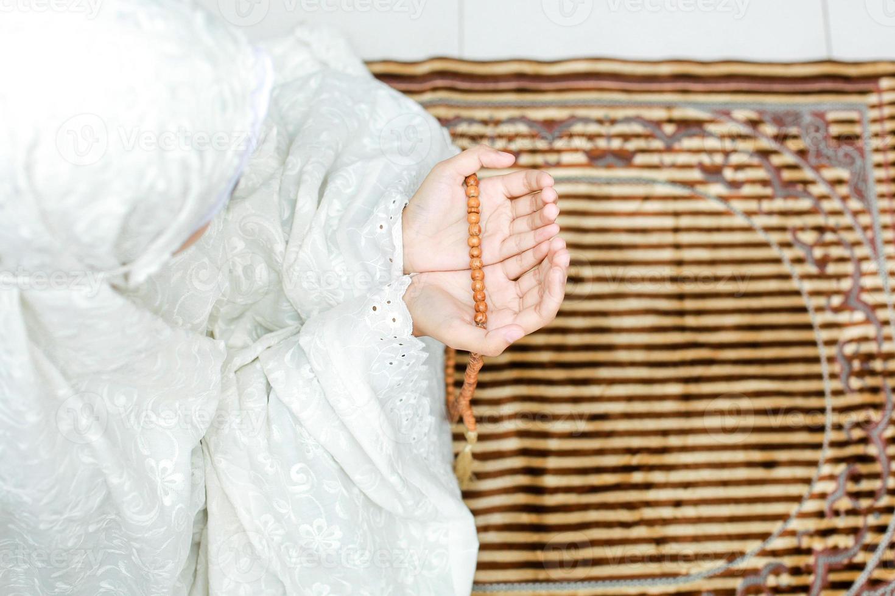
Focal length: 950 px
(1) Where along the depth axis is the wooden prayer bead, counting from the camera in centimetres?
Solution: From the lens, the wooden prayer bead is about 85 cm away.
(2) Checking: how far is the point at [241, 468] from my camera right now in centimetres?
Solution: Along the camera's viewing axis, the point at [241, 468] is 80 cm out.
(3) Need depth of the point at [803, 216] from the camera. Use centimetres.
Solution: The point at [803, 216] lies at roughly 118 cm from the camera.
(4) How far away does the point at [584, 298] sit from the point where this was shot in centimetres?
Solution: The depth of the point at [584, 298] is 115 cm.
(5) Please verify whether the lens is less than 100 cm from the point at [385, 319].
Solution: yes
